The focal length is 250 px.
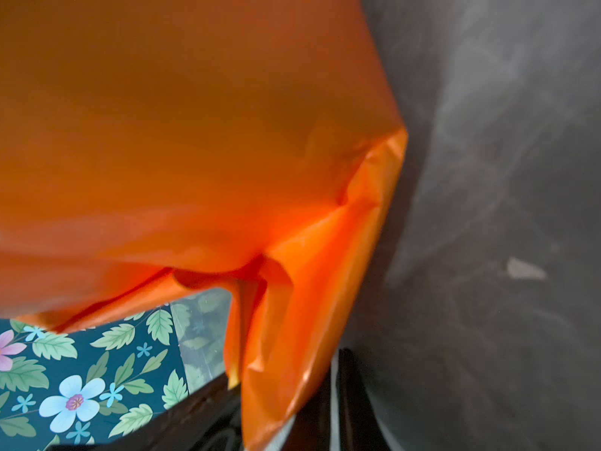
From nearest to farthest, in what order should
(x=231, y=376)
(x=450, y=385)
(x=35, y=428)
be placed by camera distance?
(x=450, y=385), (x=231, y=376), (x=35, y=428)

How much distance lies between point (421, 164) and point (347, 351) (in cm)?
7.0

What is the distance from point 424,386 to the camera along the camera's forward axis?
0.071m

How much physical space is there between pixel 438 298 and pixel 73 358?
2.477ft

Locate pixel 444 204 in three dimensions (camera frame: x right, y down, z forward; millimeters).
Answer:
(35, -5, 56)

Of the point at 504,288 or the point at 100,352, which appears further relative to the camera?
the point at 100,352

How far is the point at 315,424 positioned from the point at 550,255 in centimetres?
6.5

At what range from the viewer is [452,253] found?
57mm

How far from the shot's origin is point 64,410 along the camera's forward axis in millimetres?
569

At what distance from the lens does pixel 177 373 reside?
2.148 feet

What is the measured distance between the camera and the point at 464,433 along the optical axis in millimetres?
63

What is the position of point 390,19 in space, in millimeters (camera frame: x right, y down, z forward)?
(22, -48, 58)

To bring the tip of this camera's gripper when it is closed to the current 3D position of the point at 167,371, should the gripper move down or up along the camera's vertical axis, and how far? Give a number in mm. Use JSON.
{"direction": "down", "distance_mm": 272}

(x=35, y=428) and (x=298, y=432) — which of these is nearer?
(x=298, y=432)

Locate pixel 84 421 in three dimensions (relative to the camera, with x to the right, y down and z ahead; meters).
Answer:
(-0.423, 0.365, 0.578)

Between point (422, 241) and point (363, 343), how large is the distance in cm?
4.6

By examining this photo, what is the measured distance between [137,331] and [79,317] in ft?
2.110

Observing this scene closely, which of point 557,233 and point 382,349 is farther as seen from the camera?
point 382,349

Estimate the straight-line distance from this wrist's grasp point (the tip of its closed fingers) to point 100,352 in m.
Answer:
0.699

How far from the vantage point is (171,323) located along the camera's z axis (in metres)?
0.673

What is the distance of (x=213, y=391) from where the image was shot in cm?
9.6

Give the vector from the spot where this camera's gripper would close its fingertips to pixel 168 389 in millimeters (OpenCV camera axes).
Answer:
(-312, 309, 548)

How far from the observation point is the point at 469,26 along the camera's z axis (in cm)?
4.5

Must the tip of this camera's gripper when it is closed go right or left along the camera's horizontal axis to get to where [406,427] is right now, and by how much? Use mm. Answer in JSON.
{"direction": "right", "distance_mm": 23}

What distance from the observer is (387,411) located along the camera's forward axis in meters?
0.086

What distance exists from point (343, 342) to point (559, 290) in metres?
0.074

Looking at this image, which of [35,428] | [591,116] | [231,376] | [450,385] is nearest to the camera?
[591,116]
